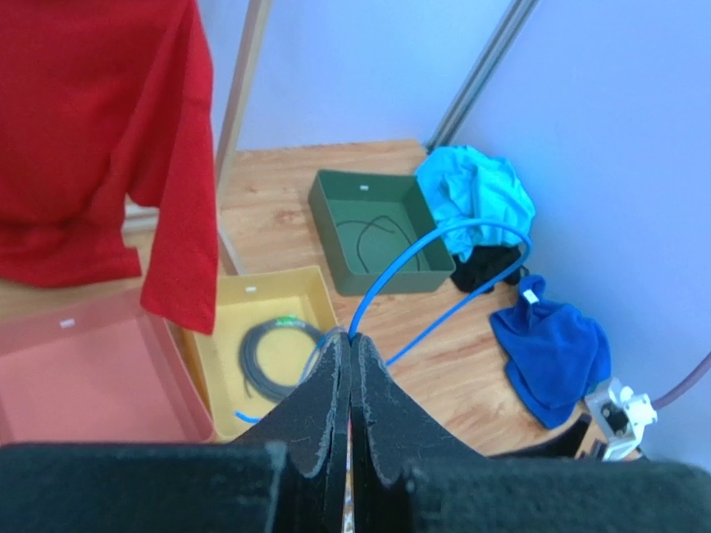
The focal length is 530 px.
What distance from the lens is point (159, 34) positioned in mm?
343

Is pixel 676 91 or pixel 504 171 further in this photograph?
pixel 504 171

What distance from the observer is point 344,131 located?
97.7 centimetres

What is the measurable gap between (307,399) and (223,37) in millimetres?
721

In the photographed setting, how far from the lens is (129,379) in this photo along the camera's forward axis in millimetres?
603

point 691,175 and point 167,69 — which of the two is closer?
point 167,69

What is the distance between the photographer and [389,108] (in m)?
0.98

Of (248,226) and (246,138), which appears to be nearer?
(248,226)

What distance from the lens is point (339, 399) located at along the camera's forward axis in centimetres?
9.5

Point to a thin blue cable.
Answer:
(438, 230)

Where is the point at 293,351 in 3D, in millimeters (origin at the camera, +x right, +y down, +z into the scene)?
(-82, 112, 699)

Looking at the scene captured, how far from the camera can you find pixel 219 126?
0.83 m

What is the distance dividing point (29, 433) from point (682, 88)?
898mm

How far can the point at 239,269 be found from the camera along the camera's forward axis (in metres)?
0.73

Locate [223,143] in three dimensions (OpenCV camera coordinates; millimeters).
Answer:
(-167, -156, 677)

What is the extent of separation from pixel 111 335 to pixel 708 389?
81.3 cm

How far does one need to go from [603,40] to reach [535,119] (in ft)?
0.53

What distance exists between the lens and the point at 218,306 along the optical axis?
700 mm
